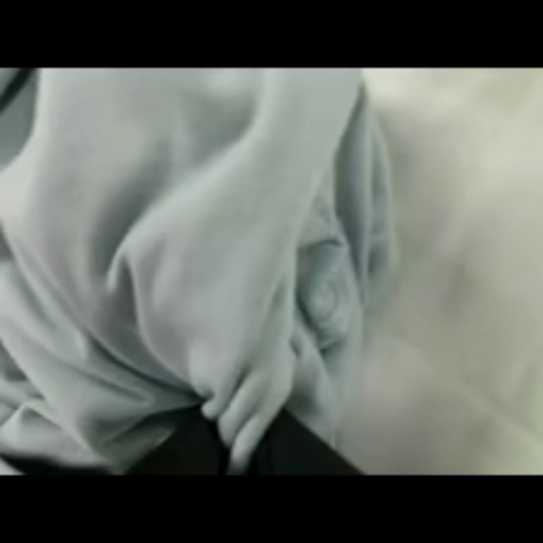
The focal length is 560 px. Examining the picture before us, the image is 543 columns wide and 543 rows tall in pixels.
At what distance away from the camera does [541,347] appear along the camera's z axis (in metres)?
0.15
